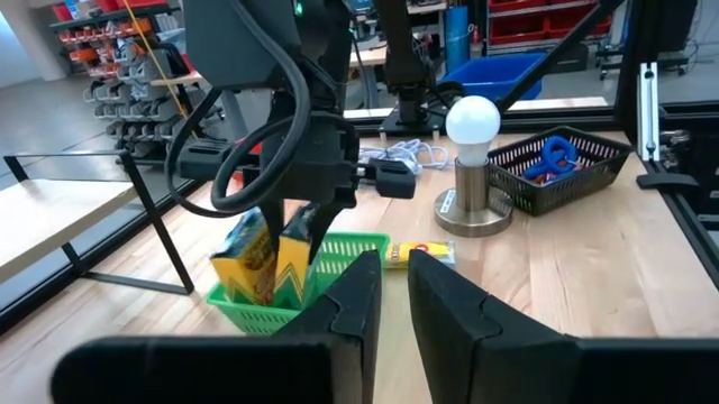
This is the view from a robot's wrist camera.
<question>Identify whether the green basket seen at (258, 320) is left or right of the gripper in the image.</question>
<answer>left</answer>
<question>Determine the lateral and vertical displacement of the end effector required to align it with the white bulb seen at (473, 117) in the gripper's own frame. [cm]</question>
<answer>10.8 cm right and 1.1 cm up</answer>
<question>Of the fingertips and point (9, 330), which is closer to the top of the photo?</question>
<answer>the fingertips</answer>
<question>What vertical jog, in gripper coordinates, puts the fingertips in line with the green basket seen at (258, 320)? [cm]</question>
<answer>15.1 cm down</answer>
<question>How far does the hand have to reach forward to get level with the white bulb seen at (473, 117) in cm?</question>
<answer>around 30.4 cm</answer>
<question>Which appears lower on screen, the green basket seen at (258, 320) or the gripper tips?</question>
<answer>the green basket seen at (258, 320)</answer>
